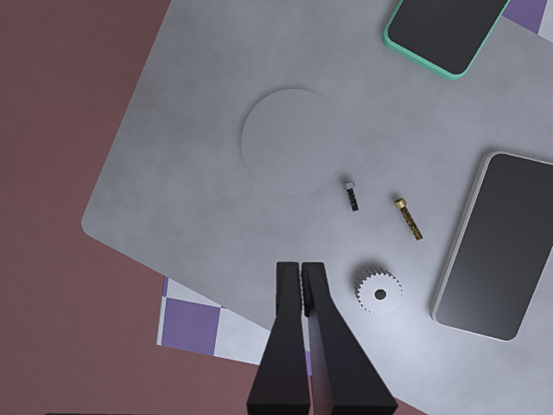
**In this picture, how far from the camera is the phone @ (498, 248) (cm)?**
Close to 21.1 centimeters.

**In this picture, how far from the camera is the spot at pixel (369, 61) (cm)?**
Close to 20.7 centimeters.

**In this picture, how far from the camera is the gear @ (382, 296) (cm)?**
Close to 22.0 centimeters.

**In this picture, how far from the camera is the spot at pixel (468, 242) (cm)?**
Close to 21.2 centimeters.

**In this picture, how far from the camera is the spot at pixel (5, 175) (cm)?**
Close to 101.8 centimeters.

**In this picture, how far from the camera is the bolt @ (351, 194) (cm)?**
Close to 21.4 centimeters.

